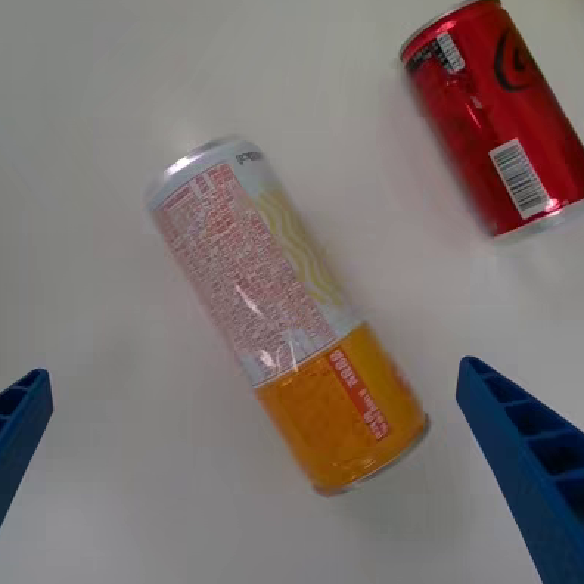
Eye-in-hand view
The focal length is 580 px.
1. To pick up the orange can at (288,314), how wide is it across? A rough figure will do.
about 5 centimeters
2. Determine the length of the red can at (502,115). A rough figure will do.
about 10 centimeters
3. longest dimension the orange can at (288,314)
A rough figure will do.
about 13 centimeters
